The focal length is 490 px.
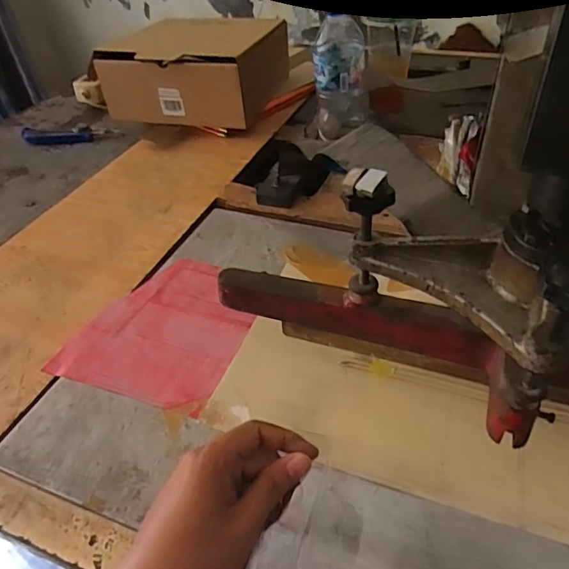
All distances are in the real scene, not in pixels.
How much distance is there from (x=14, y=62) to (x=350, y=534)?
225.7cm

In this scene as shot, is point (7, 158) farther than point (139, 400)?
Yes

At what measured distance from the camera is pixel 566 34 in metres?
0.22

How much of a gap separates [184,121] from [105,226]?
27.8 cm

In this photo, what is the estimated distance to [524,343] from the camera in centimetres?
28.1

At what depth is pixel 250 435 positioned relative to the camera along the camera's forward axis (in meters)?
0.33

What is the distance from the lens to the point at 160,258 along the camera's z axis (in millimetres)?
598

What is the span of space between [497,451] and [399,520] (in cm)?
9.6

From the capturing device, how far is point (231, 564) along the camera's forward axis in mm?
295

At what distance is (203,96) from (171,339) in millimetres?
475

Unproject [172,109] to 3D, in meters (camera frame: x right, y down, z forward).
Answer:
(-0.188, -0.295, 0.828)

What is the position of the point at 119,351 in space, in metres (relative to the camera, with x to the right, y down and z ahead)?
(-0.162, 0.066, 0.484)

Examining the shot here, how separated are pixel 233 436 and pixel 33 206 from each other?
567 millimetres

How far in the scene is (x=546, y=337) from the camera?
272 mm

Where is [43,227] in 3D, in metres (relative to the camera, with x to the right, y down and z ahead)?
(-0.329, -0.077, 0.670)

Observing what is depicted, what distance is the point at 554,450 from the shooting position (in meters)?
0.38

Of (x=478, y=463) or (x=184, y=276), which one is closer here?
(x=478, y=463)

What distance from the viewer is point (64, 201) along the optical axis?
2.369 ft

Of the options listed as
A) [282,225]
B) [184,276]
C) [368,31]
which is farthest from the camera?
[368,31]

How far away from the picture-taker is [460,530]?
34.2cm

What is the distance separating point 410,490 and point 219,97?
2.130 feet

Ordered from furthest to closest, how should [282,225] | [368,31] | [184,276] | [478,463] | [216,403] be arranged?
[368,31]
[282,225]
[184,276]
[216,403]
[478,463]

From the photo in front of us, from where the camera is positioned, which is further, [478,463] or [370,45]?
[370,45]
